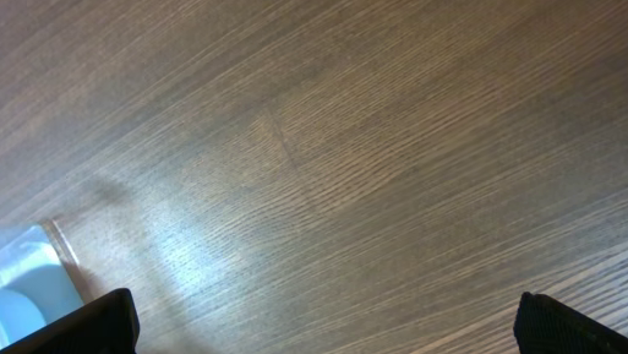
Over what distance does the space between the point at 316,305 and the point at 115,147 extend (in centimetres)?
22.5

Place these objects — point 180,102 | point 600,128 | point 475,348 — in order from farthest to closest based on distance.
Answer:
point 180,102, point 475,348, point 600,128

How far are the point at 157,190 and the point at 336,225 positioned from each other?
161 millimetres

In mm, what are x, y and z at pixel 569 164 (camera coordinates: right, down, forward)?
(181, -9, 269)

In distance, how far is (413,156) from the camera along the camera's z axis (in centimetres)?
29.7

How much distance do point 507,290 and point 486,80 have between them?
0.506 feet

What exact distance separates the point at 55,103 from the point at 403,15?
324mm

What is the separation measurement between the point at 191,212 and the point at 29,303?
0.599 ft

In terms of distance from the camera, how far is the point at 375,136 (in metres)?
0.304

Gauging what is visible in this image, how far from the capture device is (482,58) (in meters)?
0.282

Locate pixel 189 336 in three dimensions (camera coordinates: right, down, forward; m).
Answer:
(-0.106, 0.136, 0.349)

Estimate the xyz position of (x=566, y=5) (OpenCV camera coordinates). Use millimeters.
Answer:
(180, -122, 267)

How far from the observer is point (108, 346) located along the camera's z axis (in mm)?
85

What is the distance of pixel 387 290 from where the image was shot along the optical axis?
304mm

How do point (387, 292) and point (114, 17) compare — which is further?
point (114, 17)

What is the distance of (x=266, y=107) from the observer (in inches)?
12.84

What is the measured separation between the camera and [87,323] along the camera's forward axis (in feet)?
0.257

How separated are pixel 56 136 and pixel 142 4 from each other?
147 millimetres

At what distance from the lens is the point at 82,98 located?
372 millimetres

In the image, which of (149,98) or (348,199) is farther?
(149,98)

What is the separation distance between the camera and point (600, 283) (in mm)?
266

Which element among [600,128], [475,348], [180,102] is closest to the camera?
[600,128]
